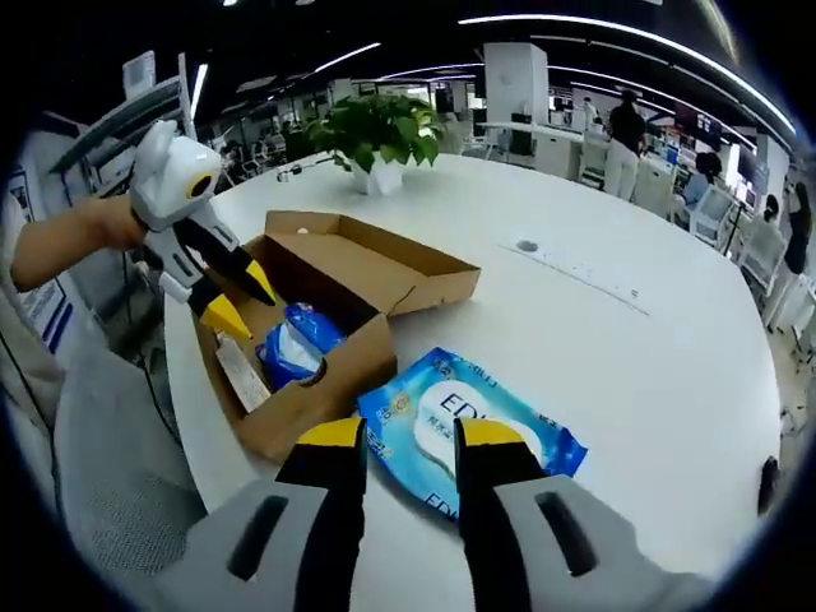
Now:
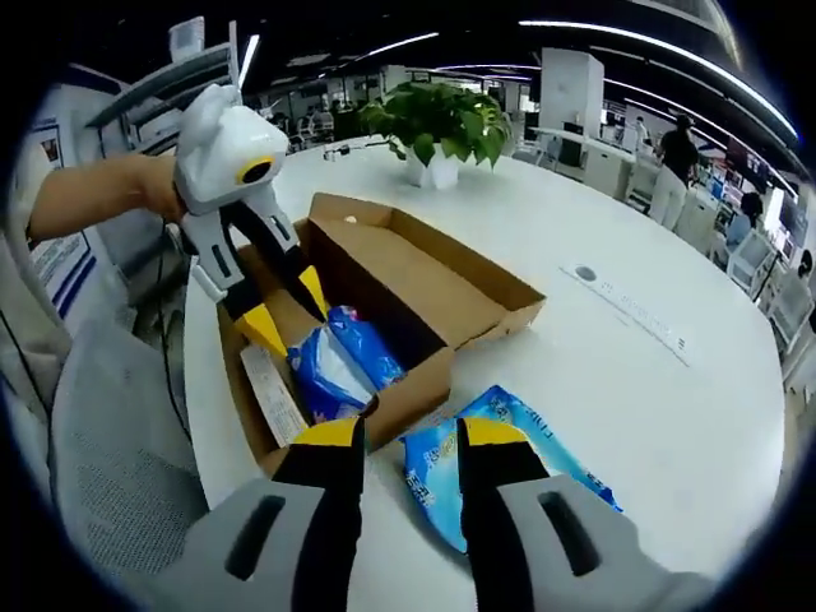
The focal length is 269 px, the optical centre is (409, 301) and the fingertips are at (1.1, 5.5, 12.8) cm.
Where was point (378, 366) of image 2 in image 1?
[332, 346]
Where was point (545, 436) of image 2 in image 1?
[489, 386]
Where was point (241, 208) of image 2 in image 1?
[190, 225]
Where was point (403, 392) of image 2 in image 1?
[348, 357]
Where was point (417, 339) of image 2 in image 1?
[358, 315]
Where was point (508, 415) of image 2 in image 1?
[452, 372]
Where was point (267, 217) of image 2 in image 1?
[211, 228]
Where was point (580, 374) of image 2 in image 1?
[524, 331]
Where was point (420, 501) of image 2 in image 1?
[378, 455]
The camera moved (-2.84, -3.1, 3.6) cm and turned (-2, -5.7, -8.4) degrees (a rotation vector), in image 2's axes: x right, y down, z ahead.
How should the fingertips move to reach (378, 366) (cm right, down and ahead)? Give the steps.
In image 1: (332, 346)
Lens distortion: small
Corrected for the turn = (332, 346) rotated by (2, 5.7, 8.4) degrees = (356, 326)
Parallax in y = 326 - 366 = -40 px
Pixels from centre = 326 - 301 = 25 px
Depth = (focal length × move down - pixels from centre × move ahead) / parallax = (269 × (-3.1) - 25 × 3.6) / (-40) = (-833.9 - 90) / (-40) = -923.9 / (-40) = 23.1 cm
Right of the camera = (x - centre x) × depth / focal length = (378 - 409) × 23.1 / 269 = -2.7 cm
Down from the camera = (y - centre y) × depth / focal length = (366 - 301) × 23.1 / 269 = 5.6 cm
From the fingertips = (right, down, depth) - fingertips = (-2.7, 5.6, 23.1) - (1.1, 5.5, 12.8) = (-3.8, 0.1, 10.3) cm
Between the fingers? no
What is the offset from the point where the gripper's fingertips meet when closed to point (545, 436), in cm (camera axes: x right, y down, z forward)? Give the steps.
In image 1: (489, 386)
Lens distortion: too large to triangulate
Depth by eye ≈ 17.6 cm
Right of the camera ≈ 10.9 cm
Down from the camera ≈ 10.8 cm
From the fingertips = (right, down, depth) - fingertips = (10.9, 10.8, 17.6) - (1.1, 5.5, 12.8) = (9.8, 5.3, 4.8) cm
Between the fingers? no
